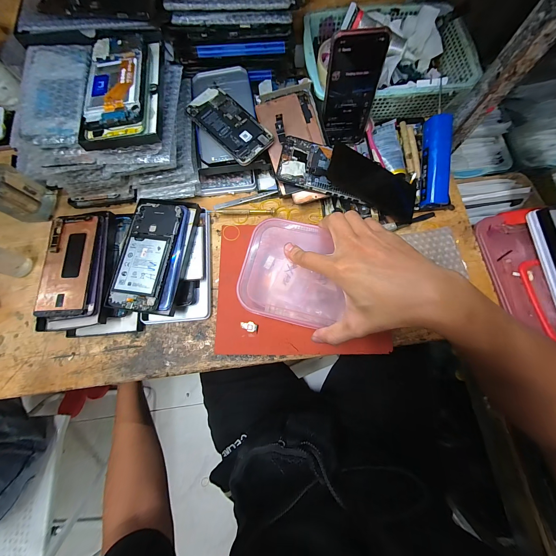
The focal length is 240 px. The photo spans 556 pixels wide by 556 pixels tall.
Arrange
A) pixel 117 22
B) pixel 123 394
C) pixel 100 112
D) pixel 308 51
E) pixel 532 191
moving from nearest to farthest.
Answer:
pixel 100 112, pixel 117 22, pixel 308 51, pixel 123 394, pixel 532 191

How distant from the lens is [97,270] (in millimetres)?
347

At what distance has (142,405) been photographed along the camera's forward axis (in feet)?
1.507

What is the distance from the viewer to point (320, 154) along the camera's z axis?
36.9cm

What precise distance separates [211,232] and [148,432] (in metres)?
0.375

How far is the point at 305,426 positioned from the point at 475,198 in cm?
53.0

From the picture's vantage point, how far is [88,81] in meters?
0.309

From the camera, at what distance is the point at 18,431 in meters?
0.492

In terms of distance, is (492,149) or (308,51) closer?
(308,51)

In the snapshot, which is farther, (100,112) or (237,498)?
(237,498)

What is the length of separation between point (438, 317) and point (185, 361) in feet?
1.033

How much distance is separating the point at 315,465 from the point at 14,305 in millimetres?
484

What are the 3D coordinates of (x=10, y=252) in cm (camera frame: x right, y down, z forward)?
(-41.6, -4.0, 37.5)

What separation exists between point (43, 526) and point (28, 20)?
898 millimetres

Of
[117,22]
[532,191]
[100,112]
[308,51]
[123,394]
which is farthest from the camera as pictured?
[532,191]

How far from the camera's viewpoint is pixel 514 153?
21.26 inches

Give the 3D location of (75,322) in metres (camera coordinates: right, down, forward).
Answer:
(-0.286, 0.063, 0.340)

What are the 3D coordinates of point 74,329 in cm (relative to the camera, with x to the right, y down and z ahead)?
(-29.1, 7.4, 34.5)

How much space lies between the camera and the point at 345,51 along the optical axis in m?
0.314

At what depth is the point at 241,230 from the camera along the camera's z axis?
39.2 cm

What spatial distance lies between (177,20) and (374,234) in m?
0.405

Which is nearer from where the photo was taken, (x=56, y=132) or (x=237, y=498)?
(x=56, y=132)

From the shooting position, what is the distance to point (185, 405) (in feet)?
3.112
